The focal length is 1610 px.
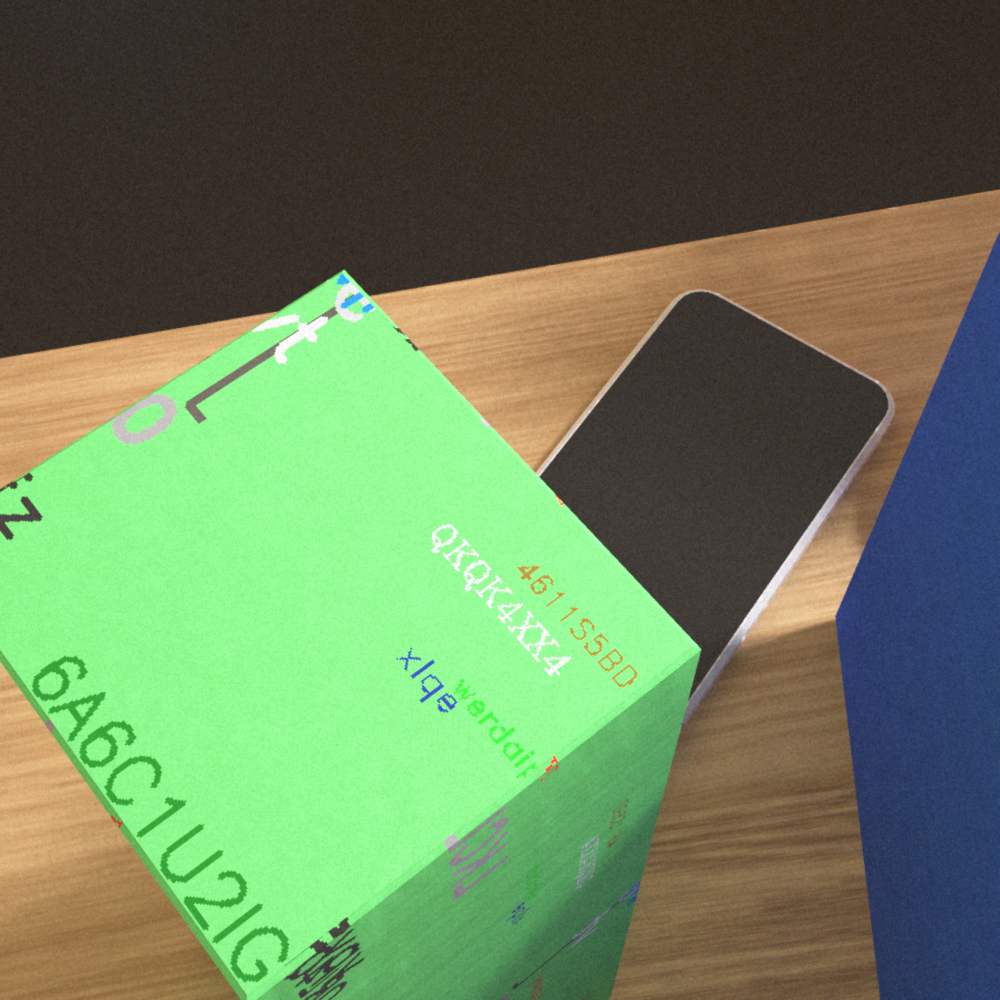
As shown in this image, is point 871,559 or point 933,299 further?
point 933,299

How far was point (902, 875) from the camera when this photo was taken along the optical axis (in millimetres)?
347

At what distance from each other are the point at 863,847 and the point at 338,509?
230 millimetres

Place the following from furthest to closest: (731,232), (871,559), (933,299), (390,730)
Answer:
(731,232) → (933,299) → (871,559) → (390,730)

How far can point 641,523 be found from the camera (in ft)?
1.380

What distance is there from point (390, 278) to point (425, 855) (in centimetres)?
144.3

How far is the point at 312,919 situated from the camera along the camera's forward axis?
0.573ft

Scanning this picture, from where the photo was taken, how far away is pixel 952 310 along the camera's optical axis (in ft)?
1.515

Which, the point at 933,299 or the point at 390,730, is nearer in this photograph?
the point at 390,730

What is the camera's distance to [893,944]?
1.168 feet

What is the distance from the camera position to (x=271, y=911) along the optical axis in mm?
175

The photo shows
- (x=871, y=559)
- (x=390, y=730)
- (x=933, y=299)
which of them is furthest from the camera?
(x=933, y=299)

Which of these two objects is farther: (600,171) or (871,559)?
(600,171)

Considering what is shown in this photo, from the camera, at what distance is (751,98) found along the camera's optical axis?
1701mm

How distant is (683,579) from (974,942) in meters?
0.139

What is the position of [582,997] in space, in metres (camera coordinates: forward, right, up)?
(0.338, 0.017, -0.104)

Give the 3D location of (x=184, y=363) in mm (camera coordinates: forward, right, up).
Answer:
(455, -89, 39)

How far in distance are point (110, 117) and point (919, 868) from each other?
1.527 meters

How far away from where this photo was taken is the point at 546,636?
190 millimetres

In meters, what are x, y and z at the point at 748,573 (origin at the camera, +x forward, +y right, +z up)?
(0.413, 0.064, -0.019)

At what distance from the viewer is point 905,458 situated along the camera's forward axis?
0.341 m

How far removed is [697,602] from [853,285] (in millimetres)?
117

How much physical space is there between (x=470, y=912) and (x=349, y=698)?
0.133 feet
